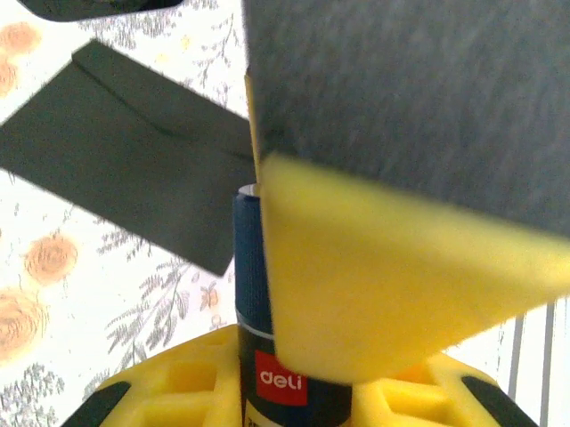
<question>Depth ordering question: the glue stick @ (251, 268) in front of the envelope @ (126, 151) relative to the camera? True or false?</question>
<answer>True</answer>
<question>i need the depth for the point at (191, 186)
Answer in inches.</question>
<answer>It's about 9.7 in away.</answer>
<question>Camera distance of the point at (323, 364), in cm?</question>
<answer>I'd say 5.3 cm.</answer>
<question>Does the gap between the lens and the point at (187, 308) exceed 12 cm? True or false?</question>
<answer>True</answer>
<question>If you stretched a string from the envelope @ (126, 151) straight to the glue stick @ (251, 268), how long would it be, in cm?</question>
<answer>Close to 21.6 cm.</answer>
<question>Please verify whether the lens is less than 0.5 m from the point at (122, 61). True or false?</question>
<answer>True</answer>
